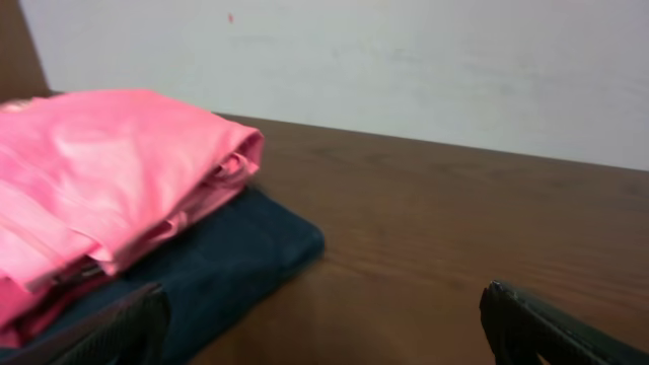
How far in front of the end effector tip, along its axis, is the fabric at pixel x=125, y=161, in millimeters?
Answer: ~138 mm
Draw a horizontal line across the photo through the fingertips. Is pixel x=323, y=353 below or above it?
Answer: Below
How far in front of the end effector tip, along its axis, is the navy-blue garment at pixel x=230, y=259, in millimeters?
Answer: ~128 mm
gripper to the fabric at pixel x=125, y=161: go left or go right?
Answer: Left
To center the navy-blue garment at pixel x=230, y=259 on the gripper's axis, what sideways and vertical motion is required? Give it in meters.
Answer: Left: 0.07 m, then down: 0.09 m
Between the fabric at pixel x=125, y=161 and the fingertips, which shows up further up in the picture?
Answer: The fabric at pixel x=125, y=161
